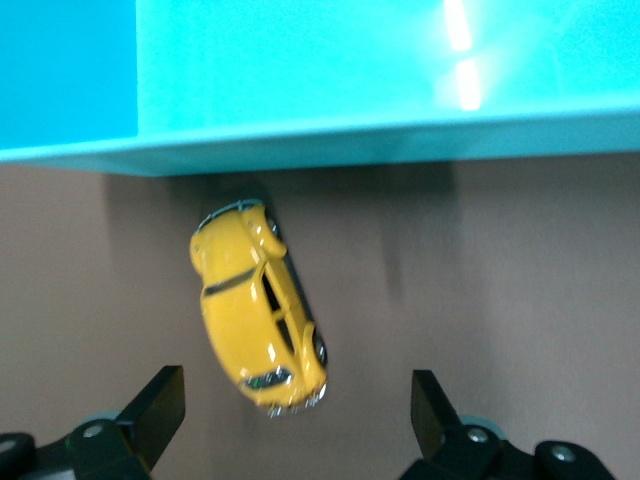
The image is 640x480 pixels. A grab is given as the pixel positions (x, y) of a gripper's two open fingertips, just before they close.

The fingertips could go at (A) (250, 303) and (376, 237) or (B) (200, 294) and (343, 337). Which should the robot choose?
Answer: B

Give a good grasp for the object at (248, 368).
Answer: [[199, 338], [340, 290]]

